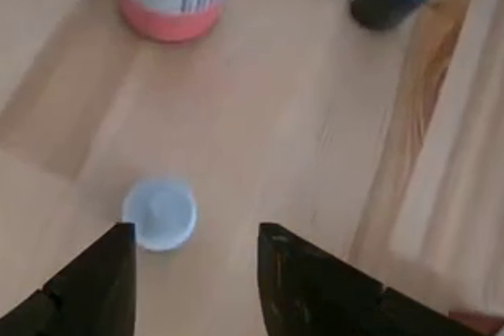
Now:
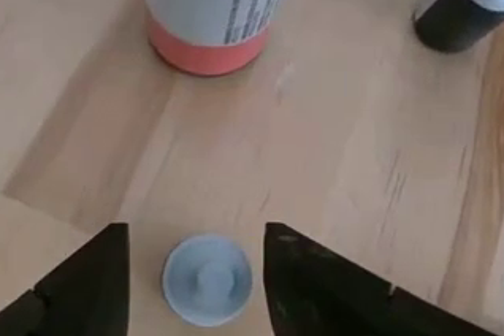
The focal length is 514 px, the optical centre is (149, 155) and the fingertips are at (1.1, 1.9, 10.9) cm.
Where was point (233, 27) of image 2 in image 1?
[188, 0]
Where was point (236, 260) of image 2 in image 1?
[187, 194]
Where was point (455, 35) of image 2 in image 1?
[383, 16]
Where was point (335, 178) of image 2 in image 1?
[276, 135]
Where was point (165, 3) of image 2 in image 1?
out of view
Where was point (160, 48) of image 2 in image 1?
[128, 16]
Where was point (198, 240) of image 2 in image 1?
[156, 180]
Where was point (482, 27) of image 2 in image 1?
[405, 10]
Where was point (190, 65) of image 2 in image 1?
[154, 32]
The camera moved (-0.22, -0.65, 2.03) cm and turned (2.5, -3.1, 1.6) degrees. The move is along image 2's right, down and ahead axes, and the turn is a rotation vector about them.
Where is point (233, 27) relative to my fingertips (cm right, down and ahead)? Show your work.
Same point in image 1: (188, 0)
Lens distortion: small
Without the rotation = (188, 0) rotated by (-2.5, 3.1, -1.6) degrees = (211, 22)
Disparity in x = 211 - 233 = -22 px
Pixels from centre = 211 - 149 = 62 px
Depth = (focal length * move right - pixels from centre * move ahead) / disparity = (514 * (-0.22) - 62 * 2.03) / (-22) = (-113.08 - 125.86) / (-22) = -238.94 / (-22) = 10.9 cm
Right of the camera = (x - centre x) * depth / focal length = (233 - 149) * 10.9 / 514 = 1.8 cm
Down from the camera = (y - centre y) * depth / focal length = (27 - 155) * 10.9 / 514 = -2.7 cm
Offset = (right, down, depth) - fingertips = (1.8, -2.7, 10.9) - (1.1, 1.9, 10.9) = (0.7, -4.6, 0.0) cm
Between the fingers? no
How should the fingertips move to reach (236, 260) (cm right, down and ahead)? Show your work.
Same point in image 1: (187, 194)
Lens distortion: small
Without the rotation = (187, 194) rotated by (-2.5, 3.1, -1.6) degrees = (217, 215)
Disparity in y = 215 - 260 = -45 px
Pixels from centre = 215 - 155 = 60 px
Depth = (focal length * move down - pixels from centre * move ahead) / disparity = (514 * (-0.65) - 60 * 2.03) / (-45) = (-334.1 - 121.8) / (-45) = -455.9 / (-45) = 10.1 cm
Right of the camera = (x - centre x) * depth / focal length = (236 - 149) * 10.1 / 514 = 1.7 cm
Down from the camera = (y - centre y) * depth / focal length = (260 - 155) * 10.1 / 514 = 2.1 cm
Offset = (right, down, depth) - fingertips = (1.7, 2.1, 10.1) - (1.1, 1.9, 10.9) = (0.6, 0.2, -0.8) cm
Between the fingers? yes
